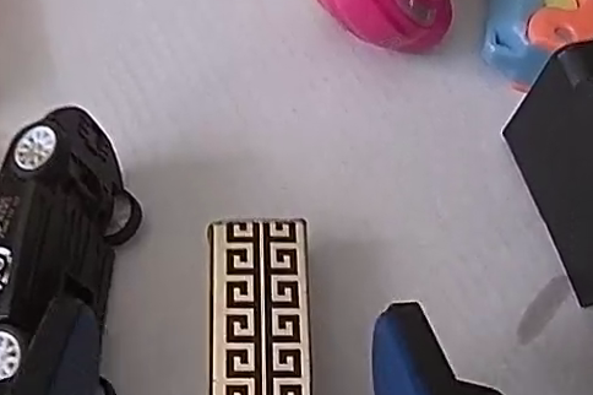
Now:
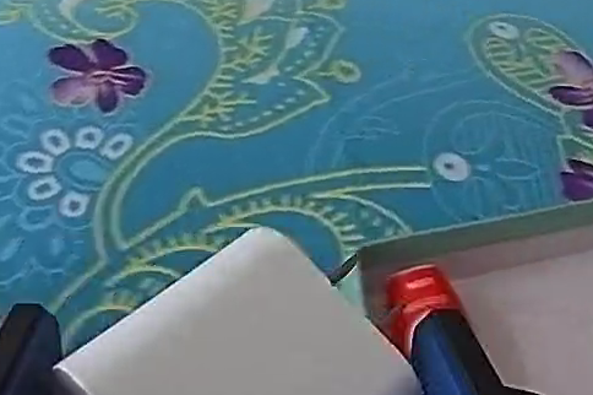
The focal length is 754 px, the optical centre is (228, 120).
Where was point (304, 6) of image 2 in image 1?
out of view
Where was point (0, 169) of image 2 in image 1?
out of view
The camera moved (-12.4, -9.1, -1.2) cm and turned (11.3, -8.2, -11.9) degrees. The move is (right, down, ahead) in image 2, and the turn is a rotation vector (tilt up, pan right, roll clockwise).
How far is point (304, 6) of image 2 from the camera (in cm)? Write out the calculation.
Match in image 1: out of view, so can't triangulate
Depth by eye: about 36.8 cm
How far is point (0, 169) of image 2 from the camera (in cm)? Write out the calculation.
Match in image 1: out of view, so can't triangulate
Depth by eye: about 28.9 cm
